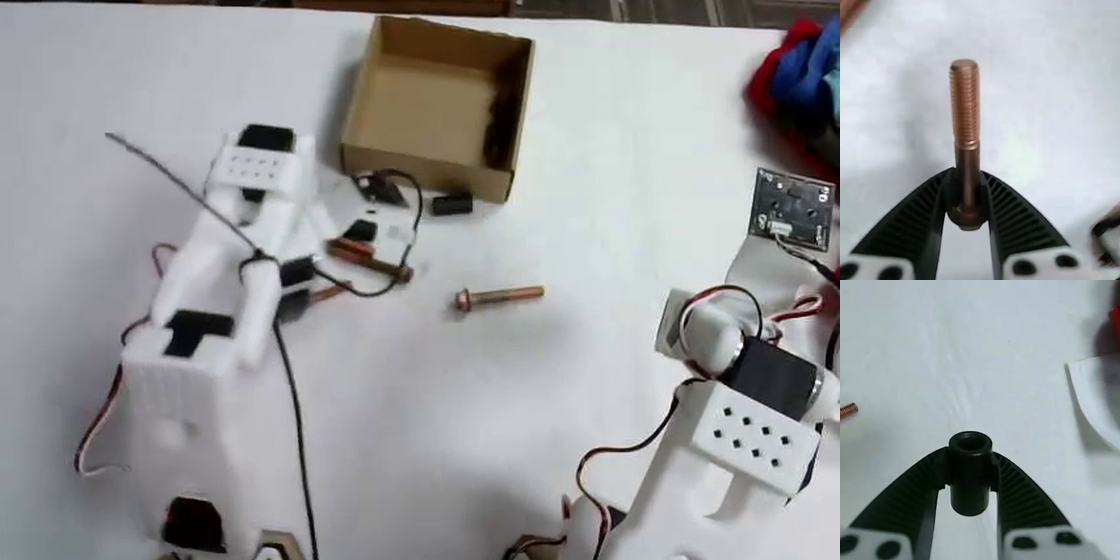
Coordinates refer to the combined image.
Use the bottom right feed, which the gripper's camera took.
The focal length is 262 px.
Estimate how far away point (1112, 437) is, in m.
0.227
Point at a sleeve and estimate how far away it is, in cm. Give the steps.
Location: (970, 481)
Edge pixels: (973, 431), (974, 515)
Apparent size = √((974 − 973)² + (515 − 431)²) = 84 px
Physical size ≈ 4.4 cm
Depth = focal length × physical size ÷ apparent size = 262 × 4.4 ÷ 84 = 13.7 cm
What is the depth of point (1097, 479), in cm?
24.1
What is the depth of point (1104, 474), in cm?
24.2
